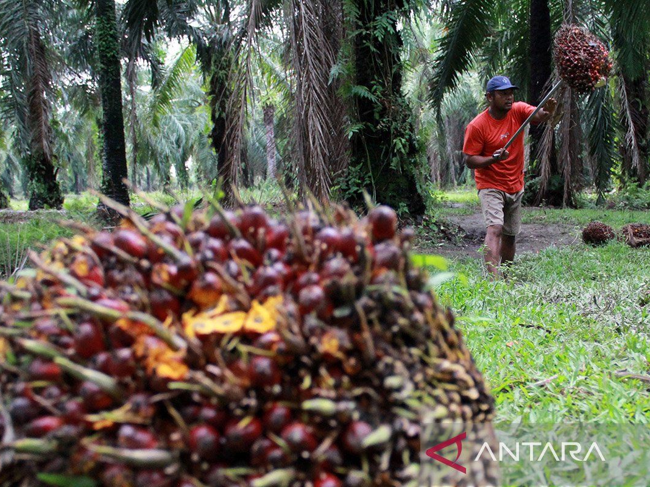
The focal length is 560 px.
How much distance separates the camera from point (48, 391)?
885mm

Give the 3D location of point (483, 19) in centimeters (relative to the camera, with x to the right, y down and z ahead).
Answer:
(215, -304, 762)

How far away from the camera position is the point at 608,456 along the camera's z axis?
1517mm

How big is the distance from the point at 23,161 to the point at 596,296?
10879 mm

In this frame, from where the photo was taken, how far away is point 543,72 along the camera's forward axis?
8774mm

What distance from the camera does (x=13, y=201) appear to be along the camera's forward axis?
33920 mm

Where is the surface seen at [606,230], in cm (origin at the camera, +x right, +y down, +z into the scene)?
(296, -14, 596)

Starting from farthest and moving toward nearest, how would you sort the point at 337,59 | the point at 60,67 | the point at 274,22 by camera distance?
the point at 60,67 > the point at 274,22 > the point at 337,59

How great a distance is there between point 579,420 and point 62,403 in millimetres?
1527

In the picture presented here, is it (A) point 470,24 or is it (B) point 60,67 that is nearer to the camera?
(A) point 470,24

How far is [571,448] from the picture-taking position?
154 cm

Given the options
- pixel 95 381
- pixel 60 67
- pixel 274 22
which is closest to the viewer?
pixel 95 381

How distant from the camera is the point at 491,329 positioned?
281cm

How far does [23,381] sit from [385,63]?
5652 millimetres

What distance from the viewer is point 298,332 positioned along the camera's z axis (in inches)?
35.0

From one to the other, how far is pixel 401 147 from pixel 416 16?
2038 millimetres

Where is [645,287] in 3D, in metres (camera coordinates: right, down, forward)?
(1.98, 0.27, 3.51)

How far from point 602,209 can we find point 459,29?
496 cm

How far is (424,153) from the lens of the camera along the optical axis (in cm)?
681

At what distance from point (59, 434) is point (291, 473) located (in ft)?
1.21

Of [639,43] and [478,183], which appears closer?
[478,183]

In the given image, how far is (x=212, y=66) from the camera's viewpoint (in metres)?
10.3

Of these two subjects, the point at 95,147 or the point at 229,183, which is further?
the point at 95,147
